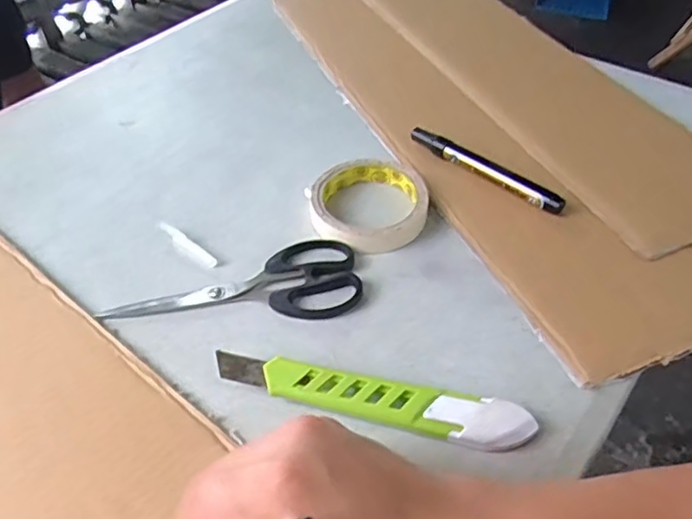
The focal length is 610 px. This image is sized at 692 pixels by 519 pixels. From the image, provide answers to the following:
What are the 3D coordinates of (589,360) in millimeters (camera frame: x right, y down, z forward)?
(151, 63, 376)

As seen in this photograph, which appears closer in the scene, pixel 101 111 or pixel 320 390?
pixel 320 390

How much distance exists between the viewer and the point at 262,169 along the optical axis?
1.719 feet

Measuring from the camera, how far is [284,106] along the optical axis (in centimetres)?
59.7

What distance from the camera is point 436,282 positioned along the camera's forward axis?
0.435 meters

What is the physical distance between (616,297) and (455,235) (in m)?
0.120

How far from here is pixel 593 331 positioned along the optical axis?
39.0 centimetres

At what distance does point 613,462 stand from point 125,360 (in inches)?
42.02

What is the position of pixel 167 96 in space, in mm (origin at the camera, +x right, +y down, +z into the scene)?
(-179, -163, 610)

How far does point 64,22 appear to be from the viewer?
100.75 inches

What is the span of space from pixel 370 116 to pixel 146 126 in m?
0.212

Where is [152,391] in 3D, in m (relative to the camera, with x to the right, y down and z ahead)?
(-0.119, 0.081, 0.372)

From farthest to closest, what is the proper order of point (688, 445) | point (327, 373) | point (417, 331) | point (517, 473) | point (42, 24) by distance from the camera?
point (42, 24), point (688, 445), point (417, 331), point (327, 373), point (517, 473)

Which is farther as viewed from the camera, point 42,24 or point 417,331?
point 42,24

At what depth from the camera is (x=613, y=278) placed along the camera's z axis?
42.6 centimetres

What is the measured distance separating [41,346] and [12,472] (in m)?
0.084

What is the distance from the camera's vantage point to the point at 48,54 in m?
2.465

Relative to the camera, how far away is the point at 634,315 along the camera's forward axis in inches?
15.85

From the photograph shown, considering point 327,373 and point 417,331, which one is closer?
point 327,373

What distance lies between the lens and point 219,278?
0.439 metres

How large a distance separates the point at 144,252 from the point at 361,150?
0.673 feet

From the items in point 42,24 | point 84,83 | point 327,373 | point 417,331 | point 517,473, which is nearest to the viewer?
point 517,473

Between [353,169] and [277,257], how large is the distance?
10.9cm
